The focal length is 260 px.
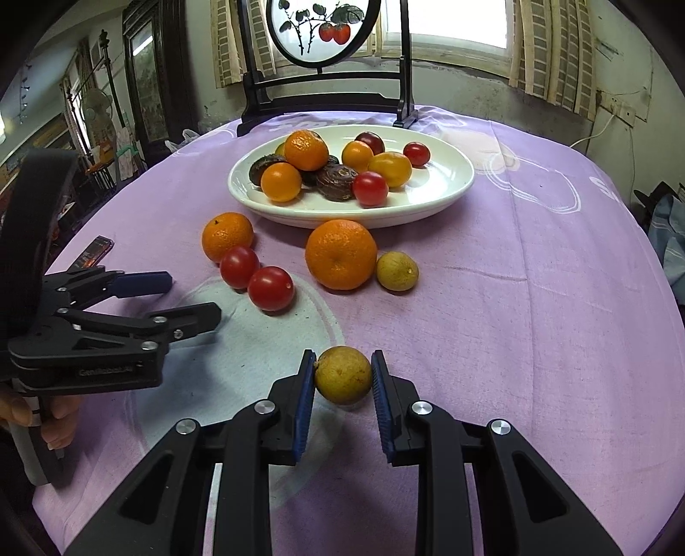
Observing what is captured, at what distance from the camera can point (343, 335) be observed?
15.3cm

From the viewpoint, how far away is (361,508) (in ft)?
0.297

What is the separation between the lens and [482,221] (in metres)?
0.214

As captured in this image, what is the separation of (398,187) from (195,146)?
1.491 feet

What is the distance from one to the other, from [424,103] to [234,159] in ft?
2.867

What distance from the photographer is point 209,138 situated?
0.454 metres

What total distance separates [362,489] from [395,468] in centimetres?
1.9

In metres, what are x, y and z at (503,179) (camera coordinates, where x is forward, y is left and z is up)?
(0.258, -0.195, 0.137)

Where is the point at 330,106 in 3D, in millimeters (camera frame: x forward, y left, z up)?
(429, 26, 366)

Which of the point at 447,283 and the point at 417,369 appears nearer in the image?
the point at 417,369

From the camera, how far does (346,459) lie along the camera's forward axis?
0.355 feet

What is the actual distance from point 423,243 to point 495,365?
0.109m

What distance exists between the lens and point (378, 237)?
206 mm

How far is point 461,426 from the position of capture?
70 millimetres

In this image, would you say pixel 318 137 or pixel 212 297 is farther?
pixel 318 137

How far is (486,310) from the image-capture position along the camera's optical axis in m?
0.156

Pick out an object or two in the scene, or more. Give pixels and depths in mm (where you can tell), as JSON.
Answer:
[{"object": "white plate", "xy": [445, 188]}, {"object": "small yellow-green fruit", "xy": [342, 375], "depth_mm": 102}, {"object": "round painted screen", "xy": [325, 30]}]

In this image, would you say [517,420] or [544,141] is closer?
[517,420]
